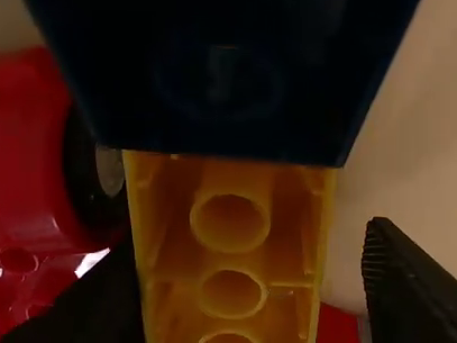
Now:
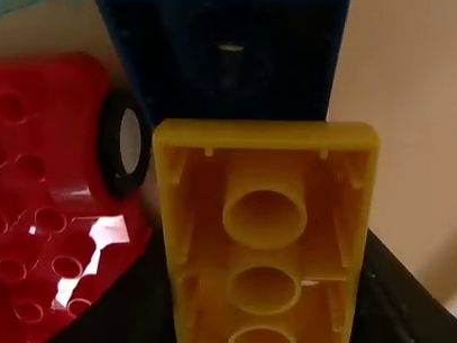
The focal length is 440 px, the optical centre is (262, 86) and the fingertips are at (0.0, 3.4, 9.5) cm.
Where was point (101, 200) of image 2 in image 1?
[73, 234]
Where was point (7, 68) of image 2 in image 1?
out of view
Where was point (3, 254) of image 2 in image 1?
out of view
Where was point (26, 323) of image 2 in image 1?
out of view
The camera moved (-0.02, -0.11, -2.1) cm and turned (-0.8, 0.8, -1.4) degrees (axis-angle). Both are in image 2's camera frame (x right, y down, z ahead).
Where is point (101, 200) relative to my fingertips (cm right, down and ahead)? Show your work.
In image 1: (73, 234)
Lens distortion: small
With the camera's turn undone = (73, 234) rotated by (0.8, -0.8, 1.4) degrees = (63, 223)
Shift in x = 63 - 101 = -38 px
Pixels from centre = 63 - 262 = -199 px
Depth = (focal length · move right - pixels from centre · move ahead) / shift = (440 · (-0.02) - (-199) · (-2.1)) / (-38) = (-8.8 - 417.9) / (-38) = -426.7 / (-38) = 11.2 cm
Right of the camera = (x - centre x) · depth / focal length = (101 - 262) · 11.2 / 440 = -4.1 cm
Down from the camera = (y - centre y) · depth / focal length = (200 - 86) · 11.2 / 440 = 2.9 cm
Offset = (right, down, depth) - fingertips = (-4.1, 2.9, 11.2) - (0.0, 3.4, 9.5) = (-4.1, -0.5, 1.7) cm
Between the fingers? no
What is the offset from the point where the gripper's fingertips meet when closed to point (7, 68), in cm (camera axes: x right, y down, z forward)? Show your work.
In image 1: out of view, so can't triangulate
Estimated depth ≈ 10.2 cm
Right of the camera = (x - centre x) · depth / focal length = (7 - 262) · 10.2 / 440 = -5.9 cm
Down from the camera = (y - centre y) · depth / focal length = (68 - 86) · 10.2 / 440 = -0.4 cm
Offset = (right, down, depth) - fingertips = (-5.9, -0.4, 10.2) - (0.0, 3.4, 9.5) = (-5.9, -3.8, 0.7) cm
Between the fingers? no
